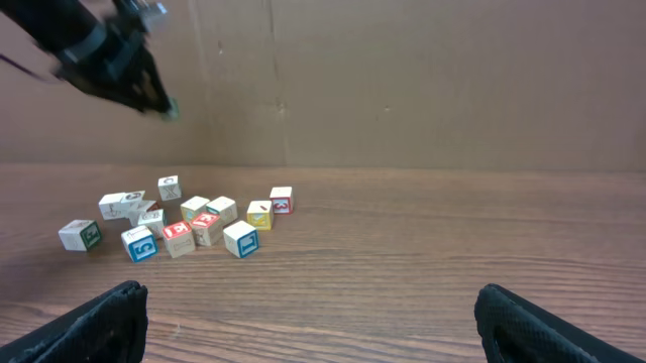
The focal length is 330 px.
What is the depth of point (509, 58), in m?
0.509
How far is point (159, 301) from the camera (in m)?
0.343
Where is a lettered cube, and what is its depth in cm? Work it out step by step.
Pixel: (281, 196)
Edges: (282, 187), (282, 213)
Size in the image = 213 - 187 = 26 px
Physical size ≈ 3.9 cm
Distance from the camera = focal length × physical size / size in the image = 330 × 3.9 / 26 = 49.5 cm
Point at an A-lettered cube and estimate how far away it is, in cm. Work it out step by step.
Pixel: (137, 238)
Edges: (133, 228), (146, 258)
Size in the image = √((146 - 133)² + (258 - 228)²) = 33 px
Physical size ≈ 4.2 cm
Distance from the camera = focal length × physical size / size in the image = 330 × 4.2 / 33 = 42.0 cm
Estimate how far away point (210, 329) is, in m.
0.308
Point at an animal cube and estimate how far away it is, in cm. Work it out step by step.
Pixel: (240, 233)
Edges: (226, 247), (257, 231)
Size in the image = √((257 - 226)² + (247 - 231)²) = 35 px
Physical size ≈ 4.3 cm
Distance from the camera = focal length × physical size / size in the image = 330 × 4.3 / 35 = 40.5 cm
